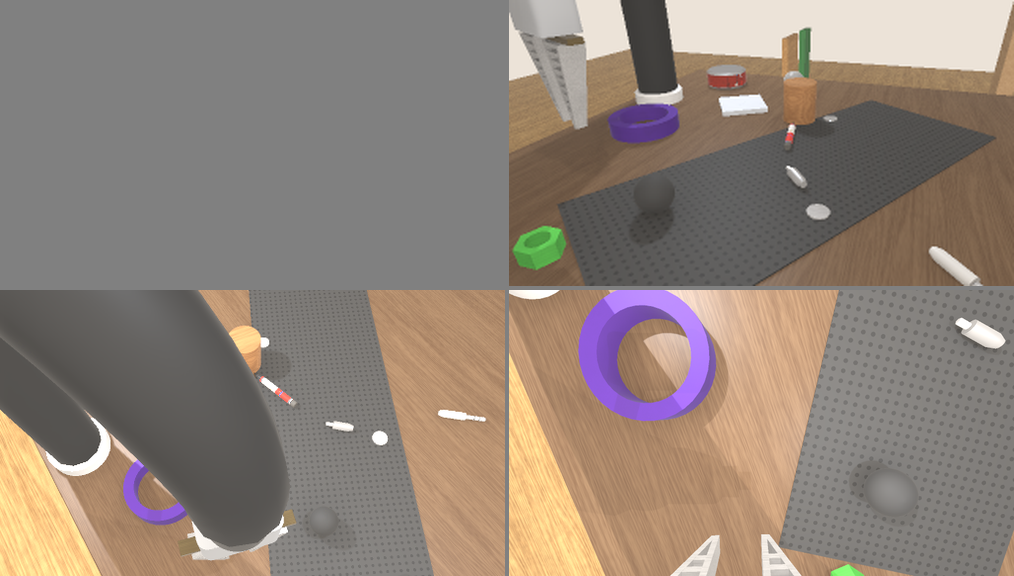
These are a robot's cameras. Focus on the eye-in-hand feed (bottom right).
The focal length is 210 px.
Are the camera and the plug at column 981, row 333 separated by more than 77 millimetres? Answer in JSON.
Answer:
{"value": true}
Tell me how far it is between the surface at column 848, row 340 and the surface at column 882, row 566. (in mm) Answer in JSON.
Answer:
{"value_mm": 216}
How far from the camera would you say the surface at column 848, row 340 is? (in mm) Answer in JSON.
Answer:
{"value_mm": 188}
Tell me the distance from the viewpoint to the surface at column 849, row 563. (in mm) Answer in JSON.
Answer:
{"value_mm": 209}
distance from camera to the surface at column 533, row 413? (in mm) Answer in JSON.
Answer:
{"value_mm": 1110}
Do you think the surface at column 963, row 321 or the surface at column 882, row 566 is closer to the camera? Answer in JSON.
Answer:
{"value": "surface at column 963, row 321"}
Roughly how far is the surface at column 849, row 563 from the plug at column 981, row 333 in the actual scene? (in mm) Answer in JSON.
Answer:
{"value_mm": 234}
